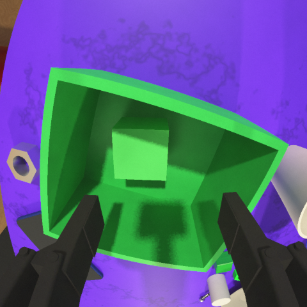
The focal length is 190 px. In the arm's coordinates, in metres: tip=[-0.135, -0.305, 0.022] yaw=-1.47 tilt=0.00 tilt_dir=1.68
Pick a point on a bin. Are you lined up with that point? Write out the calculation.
Bin: at (144, 207)
Going straight down, the gripper lands at: (160, 174)
Gap right in the image ≈ -0.017 m
Gap up in the image ≈ -0.047 m
Image right, in the arm's axes = (cos(yaw), sin(yaw)) = (cos(-1.47), sin(-1.47)) = (0.101, -0.995)
Image up, in the arm's axes = (-sin(yaw), cos(yaw)) = (0.995, 0.101)
Move = gap right × image right + gap up × image up = -0.017 × (0.101, -0.995) + (-0.047) × (0.995, 0.101) = (-0.048, 0.012) m
Target = tip + move = (-0.135, -0.305) + (-0.048, 0.012) = (-0.183, -0.293) m
Length of the move = √((-0.048)² + 0.012²) = 0.049 m
Lined up (within 0.02 m)? 0.049 ≥ 0.02, so no
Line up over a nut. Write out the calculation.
Nut: at (20, 164)
Going straight down, the gripper lands at: (160, 174)
Gap right in the image ≈ -0.162 m
Gap up in the image ≈ -0.007 m, ignoring height (the point only appears above the landing spot because of the viewpoint)
Image right, in the arm's axes = (cos(yaw), sin(yaw)) = (cos(-1.47), sin(-1.47)) = (0.101, -0.995)
Image up, in the arm's axes = (-sin(yaw), cos(yaw)) = (0.995, 0.101)
Move = gap right × image right + gap up × image up = -0.162 × (0.101, -0.995) + (-0.007) × (0.995, 0.101) = (-0.023, 0.160) m
Target = tip + move = (-0.135, -0.305) + (-0.023, 0.160) = (-0.158, -0.145) m
Length of the move = √((-0.023)² + 0.160²) = 0.162 m
Lined up before moving (within 0.02 m)? 0.162 ≥ 0.02, so no
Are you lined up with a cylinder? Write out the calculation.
Cylinder: at (218, 290)
Going straight down, the gripper lands at: (160, 174)
Gap right in the image ≈ 0.087 m
Gap up in the image ≈ -0.221 m
Image right, in the arm's axes = (cos(yaw), sin(yaw)) = (cos(-1.47), sin(-1.47)) = (0.101, -0.995)
Image up, in the arm's axes = (-sin(yaw), cos(yaw)) = (0.995, 0.101)
Move = gap right × image right + gap up × image up = 0.087 × (0.101, -0.995) + (-0.221) × (0.995, 0.101) = (-0.211, -0.109) m
Target = tip + move = (-0.135, -0.305) + (-0.211, -0.109) = (-0.346, -0.414) m
Length of the move = √((-0.211)² + (-0.109)²) = 0.237 m
Lined up (within 0.02 m)? 0.237 ≥ 0.02, so no
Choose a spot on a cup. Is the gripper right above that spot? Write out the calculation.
Cup: at (305, 182)
Going straight down, the gripper lands at: (160, 174)
Gap right in the image ≈ 0.121 m
Gap up in the image ≈ -0.001 m
Image right, in the arm's axes = (cos(yaw), sin(yaw)) = (cos(-1.47), sin(-1.47)) = (0.101, -0.995)
Image up, in the arm's axes = (-sin(yaw), cos(yaw)) = (0.995, 0.101)
Move = gap right × image right + gap up × image up = 0.121 × (0.101, -0.995) + (-0.001) × (0.995, 0.101) = (0.011, -0.120) m
Target = tip + move = (-0.135, -0.305) + (0.011, -0.120) = (-0.124, -0.425) m
Length of the move = √(0.011² + (-0.120)²) = 0.121 m
Lined up (within 0.02 m)? 0.121 ≥ 0.02, so no
